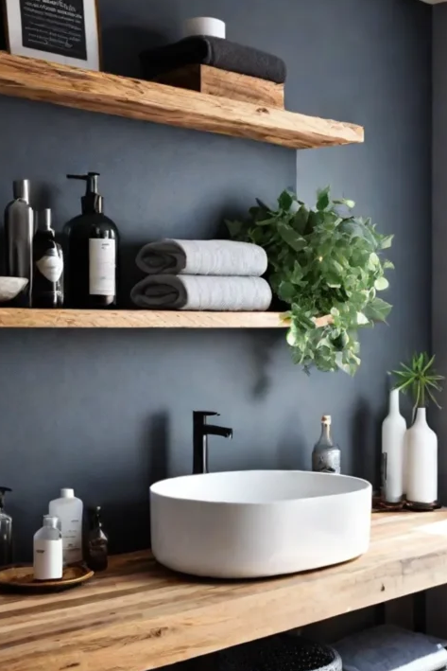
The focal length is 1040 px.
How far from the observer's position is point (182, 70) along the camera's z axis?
2547mm

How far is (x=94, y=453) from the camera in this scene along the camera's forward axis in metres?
2.55

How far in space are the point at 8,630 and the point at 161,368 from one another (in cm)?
98

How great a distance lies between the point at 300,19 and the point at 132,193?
855mm

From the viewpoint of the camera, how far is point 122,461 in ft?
8.56

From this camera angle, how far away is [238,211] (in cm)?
290

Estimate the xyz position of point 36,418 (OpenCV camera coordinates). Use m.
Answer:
(-0.43, 0.19, 2.43)

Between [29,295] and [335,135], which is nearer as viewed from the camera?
[29,295]

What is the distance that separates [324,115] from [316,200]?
258mm

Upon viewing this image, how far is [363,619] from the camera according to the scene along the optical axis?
3317 millimetres

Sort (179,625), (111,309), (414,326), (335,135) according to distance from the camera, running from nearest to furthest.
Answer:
1. (179,625)
2. (111,309)
3. (335,135)
4. (414,326)

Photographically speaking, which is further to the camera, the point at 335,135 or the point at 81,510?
the point at 335,135

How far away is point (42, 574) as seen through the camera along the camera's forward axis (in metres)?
2.14

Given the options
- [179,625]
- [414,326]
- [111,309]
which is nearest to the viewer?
[179,625]

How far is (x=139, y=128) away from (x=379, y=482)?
1400mm

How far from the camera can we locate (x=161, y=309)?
249 cm

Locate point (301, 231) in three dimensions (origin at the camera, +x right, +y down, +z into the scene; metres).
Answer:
(0.21, -0.28, 2.82)

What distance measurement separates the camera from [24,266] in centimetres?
225

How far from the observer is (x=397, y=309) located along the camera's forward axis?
3394 millimetres

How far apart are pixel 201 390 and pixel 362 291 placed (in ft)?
1.67

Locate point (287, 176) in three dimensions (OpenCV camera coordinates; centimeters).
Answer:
(19, -46, 304)

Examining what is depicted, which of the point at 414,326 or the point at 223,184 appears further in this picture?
the point at 414,326

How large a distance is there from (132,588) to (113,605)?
154 millimetres
